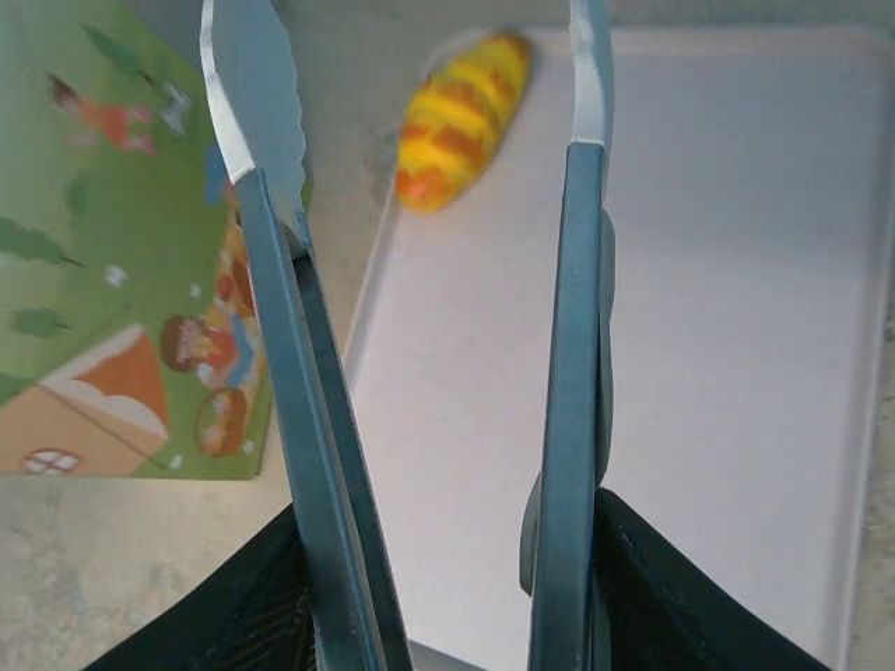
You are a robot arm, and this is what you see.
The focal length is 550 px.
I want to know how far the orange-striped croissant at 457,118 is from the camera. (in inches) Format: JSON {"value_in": 12.6}
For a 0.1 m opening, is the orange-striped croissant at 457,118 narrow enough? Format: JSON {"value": true}
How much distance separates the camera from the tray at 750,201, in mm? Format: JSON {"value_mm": 293}
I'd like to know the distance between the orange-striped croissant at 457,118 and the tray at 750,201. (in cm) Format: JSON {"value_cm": 16.8}
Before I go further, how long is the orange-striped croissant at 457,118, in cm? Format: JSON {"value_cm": 12.3}
